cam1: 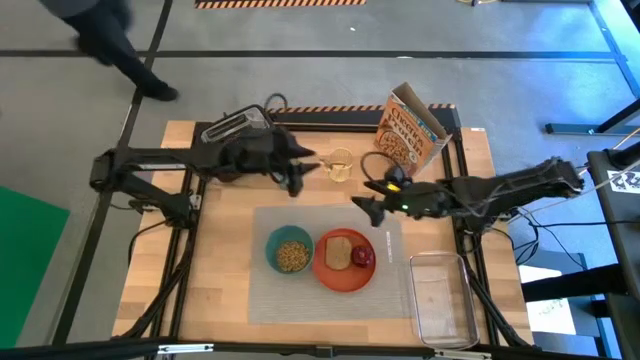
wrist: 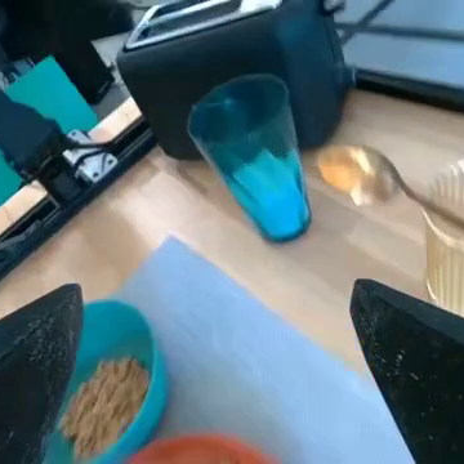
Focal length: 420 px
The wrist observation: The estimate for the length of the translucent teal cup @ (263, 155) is 6.2 inches.
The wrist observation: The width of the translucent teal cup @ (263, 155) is 3.0 inches.
